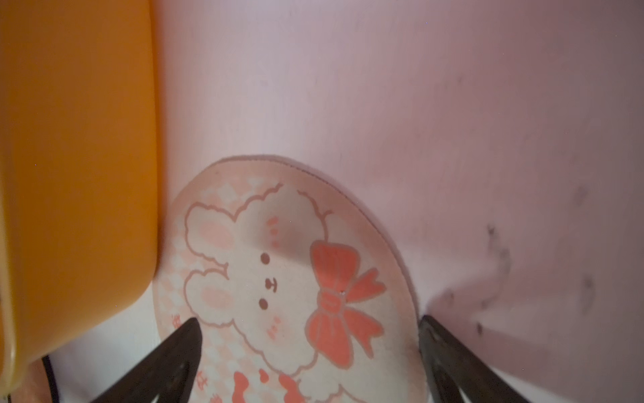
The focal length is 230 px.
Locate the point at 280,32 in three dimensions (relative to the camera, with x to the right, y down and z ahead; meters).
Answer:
(-0.016, -0.076, 0.109)

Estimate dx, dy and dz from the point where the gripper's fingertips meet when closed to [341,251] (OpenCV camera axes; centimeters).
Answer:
(1.3, -2.8, 1.1)

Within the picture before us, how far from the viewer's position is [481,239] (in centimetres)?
8.5

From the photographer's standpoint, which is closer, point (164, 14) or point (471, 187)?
point (471, 187)

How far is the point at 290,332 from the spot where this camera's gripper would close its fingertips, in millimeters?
34

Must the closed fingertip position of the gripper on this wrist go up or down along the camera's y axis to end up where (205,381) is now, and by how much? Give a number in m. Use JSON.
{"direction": "down", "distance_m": 0.064}

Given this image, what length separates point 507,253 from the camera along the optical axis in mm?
82

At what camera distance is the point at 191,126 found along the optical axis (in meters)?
0.14

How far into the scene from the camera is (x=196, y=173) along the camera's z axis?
14.1 centimetres

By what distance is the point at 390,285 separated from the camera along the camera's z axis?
0.326 feet

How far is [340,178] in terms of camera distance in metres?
0.10

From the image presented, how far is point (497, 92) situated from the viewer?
0.08 m

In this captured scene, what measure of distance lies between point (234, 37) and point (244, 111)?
3.6 centimetres

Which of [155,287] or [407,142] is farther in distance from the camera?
[155,287]

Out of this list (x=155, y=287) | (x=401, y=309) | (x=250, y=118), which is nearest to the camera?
(x=401, y=309)

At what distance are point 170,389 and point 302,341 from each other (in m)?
0.06

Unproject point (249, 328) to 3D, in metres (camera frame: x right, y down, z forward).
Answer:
(-0.037, 0.070, 0.133)

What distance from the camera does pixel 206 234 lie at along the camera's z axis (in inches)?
5.51

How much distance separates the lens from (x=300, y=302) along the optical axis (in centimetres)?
11.8

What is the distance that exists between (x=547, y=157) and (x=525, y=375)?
74 millimetres

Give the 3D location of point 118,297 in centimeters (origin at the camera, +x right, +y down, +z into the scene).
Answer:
(-11.6, 5.3, 13.4)

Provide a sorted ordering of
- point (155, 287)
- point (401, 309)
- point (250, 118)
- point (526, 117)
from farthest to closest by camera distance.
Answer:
point (155, 287), point (250, 118), point (401, 309), point (526, 117)

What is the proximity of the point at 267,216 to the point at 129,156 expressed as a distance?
86 millimetres

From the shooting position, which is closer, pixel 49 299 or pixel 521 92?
pixel 521 92

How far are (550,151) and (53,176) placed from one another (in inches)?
7.64

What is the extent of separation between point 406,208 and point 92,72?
159 millimetres

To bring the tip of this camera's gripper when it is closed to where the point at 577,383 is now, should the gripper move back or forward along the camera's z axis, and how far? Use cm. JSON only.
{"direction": "back", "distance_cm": 1.8}
